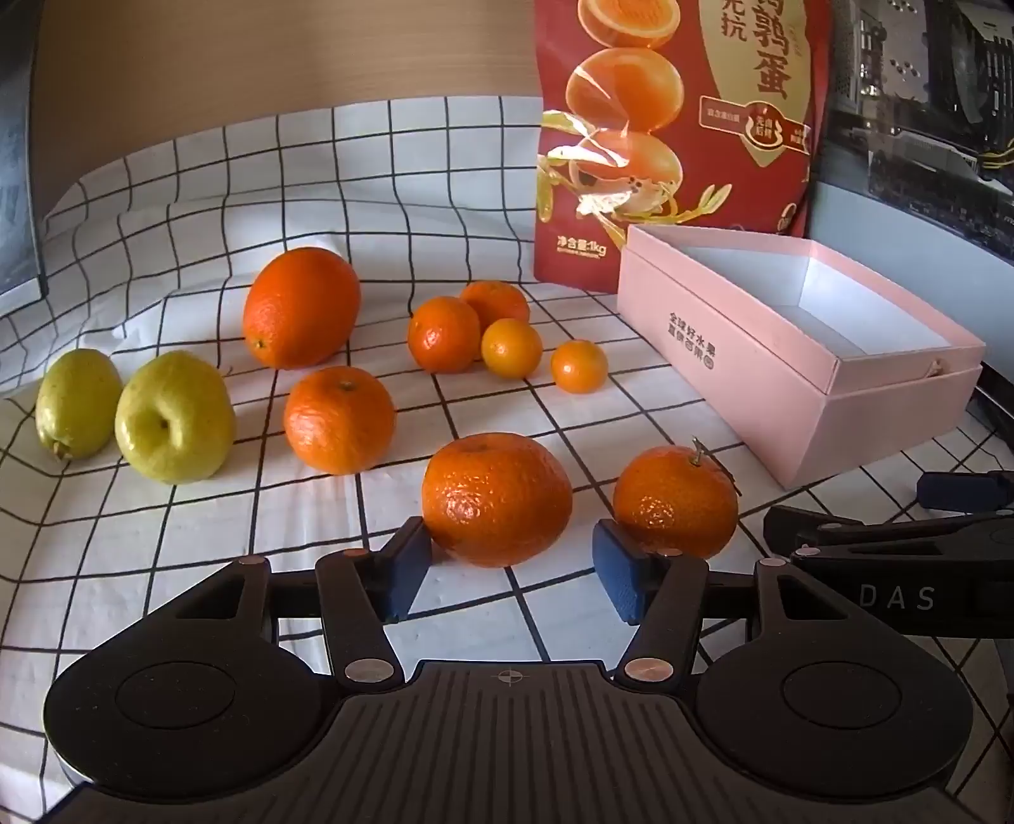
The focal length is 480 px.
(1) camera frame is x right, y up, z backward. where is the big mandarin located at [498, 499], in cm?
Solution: [-0.3, -2.3, -13.6]
